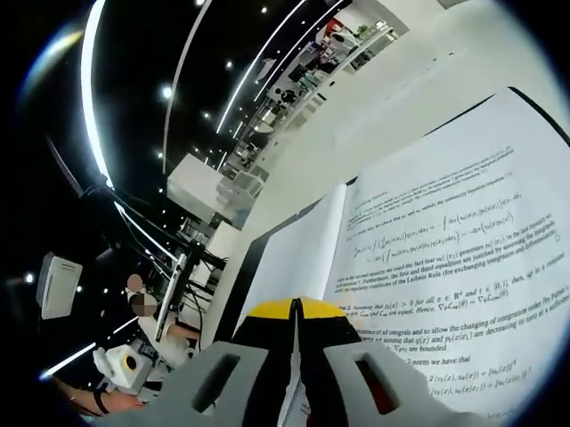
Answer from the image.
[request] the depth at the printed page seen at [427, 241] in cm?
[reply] 9.2 cm
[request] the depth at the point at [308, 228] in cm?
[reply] 24.6 cm
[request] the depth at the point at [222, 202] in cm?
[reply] 414.5 cm
